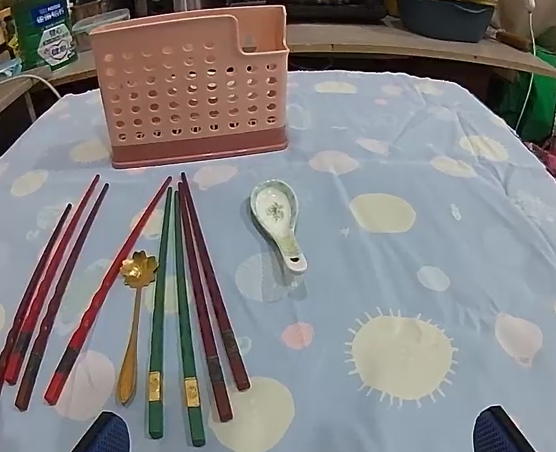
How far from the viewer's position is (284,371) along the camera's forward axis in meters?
0.230

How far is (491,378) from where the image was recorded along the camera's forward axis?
0.711 feet

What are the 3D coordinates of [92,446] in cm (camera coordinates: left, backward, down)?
(4.6, -8.5, 5.1)

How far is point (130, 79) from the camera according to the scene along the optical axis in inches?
14.73

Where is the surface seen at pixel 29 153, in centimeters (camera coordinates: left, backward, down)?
(31.4, -47.2, -10.4)

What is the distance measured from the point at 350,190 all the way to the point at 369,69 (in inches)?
20.36

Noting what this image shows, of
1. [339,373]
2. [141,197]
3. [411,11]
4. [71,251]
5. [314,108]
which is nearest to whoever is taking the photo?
[339,373]

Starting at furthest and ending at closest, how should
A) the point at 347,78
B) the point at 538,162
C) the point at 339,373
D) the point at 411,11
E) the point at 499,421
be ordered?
the point at 411,11 → the point at 347,78 → the point at 538,162 → the point at 339,373 → the point at 499,421

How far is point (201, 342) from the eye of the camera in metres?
0.248

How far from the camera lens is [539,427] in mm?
187

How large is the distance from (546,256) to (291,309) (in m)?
0.214

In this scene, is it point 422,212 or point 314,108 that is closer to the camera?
point 422,212

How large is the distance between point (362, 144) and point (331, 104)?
12.6 centimetres

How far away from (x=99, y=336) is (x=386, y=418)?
184mm

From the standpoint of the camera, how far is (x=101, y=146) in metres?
0.465

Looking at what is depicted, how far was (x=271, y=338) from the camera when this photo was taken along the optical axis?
0.249 meters

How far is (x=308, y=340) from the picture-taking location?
24.6cm

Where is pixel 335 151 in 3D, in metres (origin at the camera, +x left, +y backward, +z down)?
(-0.057, -0.422, -0.075)

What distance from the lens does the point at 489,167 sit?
0.408m

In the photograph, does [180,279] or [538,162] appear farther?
[538,162]

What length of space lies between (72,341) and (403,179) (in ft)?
0.999

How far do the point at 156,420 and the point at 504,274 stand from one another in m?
0.256

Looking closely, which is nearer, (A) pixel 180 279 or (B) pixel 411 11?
(A) pixel 180 279
